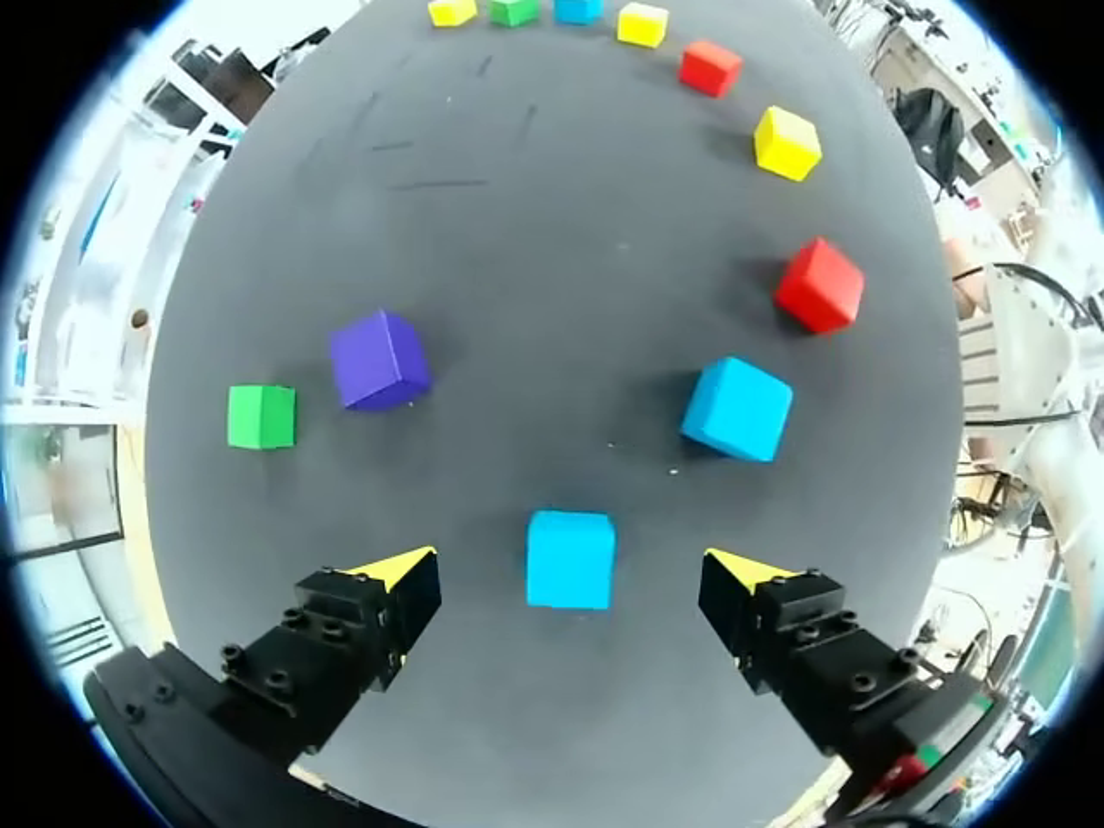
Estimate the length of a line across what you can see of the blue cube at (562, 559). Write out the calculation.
Actual size ≈ 2.9 cm
Edges: (528, 559), (613, 559)
Size in pixels = 613 - 528 = 85 px
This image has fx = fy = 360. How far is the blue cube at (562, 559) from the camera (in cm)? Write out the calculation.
Depth = focal length * actual size / size in pixels = 360 * 2.9 / 85 = 12.3 cm
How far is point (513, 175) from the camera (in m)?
0.153
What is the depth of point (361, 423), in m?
0.152
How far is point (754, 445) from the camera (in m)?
0.117
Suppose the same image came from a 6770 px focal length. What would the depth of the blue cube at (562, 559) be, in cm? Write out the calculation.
Depth = focal length * actual size / size in pixels = 6770 * 2.9 / 85 = 231.0 cm
